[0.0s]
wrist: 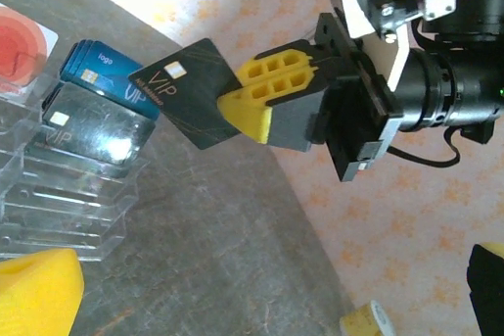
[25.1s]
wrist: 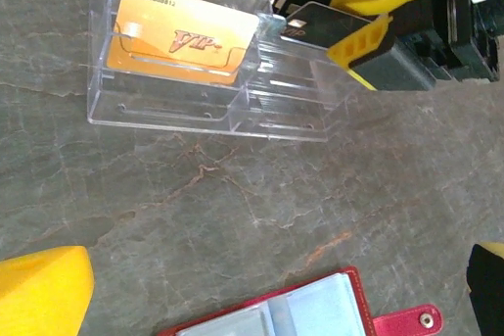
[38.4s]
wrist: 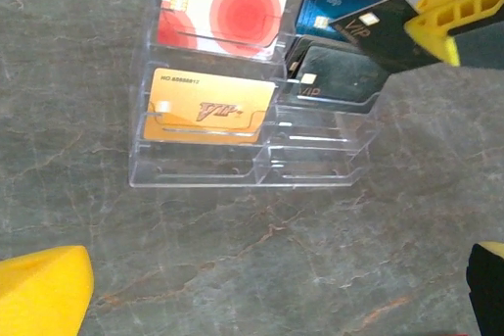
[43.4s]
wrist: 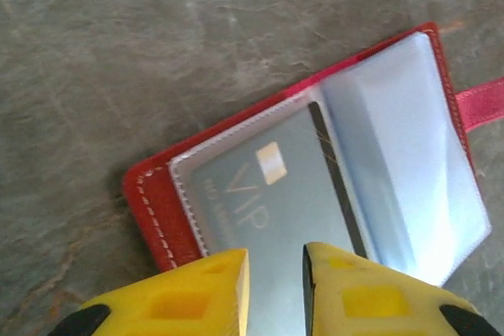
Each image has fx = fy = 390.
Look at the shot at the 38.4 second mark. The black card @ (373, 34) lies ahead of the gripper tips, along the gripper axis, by 19.0 cm.
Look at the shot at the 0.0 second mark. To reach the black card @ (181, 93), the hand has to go left.
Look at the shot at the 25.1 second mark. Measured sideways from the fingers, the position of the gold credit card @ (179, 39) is 6.0 cm to the left.
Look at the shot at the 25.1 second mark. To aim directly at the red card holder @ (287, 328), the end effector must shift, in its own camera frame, down.
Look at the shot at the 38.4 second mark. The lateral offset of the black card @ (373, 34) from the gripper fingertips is 6.4 cm to the right.
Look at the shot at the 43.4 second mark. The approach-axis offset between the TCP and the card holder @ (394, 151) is 6.0 cm.
